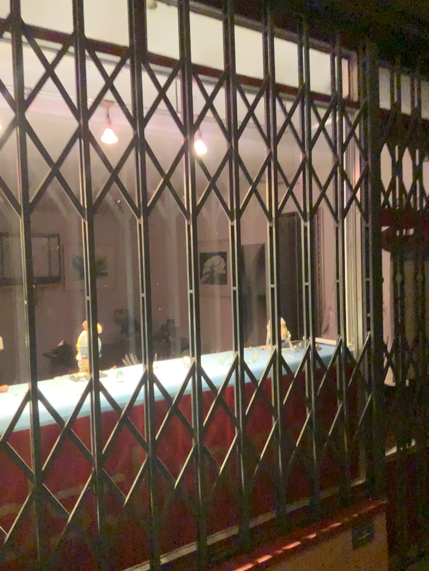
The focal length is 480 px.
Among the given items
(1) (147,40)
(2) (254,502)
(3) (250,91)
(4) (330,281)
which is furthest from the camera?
(4) (330,281)

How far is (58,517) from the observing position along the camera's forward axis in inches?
47.6

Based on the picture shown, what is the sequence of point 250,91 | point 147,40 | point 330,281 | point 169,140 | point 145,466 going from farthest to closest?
point 330,281 > point 169,140 > point 250,91 > point 147,40 > point 145,466

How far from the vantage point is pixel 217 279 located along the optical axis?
4.23 m

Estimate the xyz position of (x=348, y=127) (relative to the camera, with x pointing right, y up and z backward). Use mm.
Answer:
(510, 575, -1801)

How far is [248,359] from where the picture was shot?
5.56ft

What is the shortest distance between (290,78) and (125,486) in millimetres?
1531

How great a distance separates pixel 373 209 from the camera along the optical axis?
6.15ft

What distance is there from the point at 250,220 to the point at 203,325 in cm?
103

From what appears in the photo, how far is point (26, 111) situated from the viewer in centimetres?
183

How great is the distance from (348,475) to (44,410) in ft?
3.94

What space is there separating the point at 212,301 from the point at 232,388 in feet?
8.87

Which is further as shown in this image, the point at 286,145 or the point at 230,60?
the point at 286,145

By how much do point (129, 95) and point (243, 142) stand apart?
4.09 feet

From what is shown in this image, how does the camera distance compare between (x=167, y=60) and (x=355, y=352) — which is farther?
(x=355, y=352)

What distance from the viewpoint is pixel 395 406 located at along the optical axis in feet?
6.27

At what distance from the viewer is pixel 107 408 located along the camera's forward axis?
1.28 meters

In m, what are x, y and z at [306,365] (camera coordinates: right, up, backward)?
(0.33, -0.31, -1.71)

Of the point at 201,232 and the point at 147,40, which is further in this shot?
the point at 201,232

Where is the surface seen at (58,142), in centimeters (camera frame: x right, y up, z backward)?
(-63, 55, -193)

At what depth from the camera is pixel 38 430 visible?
116 centimetres

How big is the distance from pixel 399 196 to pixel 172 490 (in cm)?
137

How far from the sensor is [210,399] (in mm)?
1443
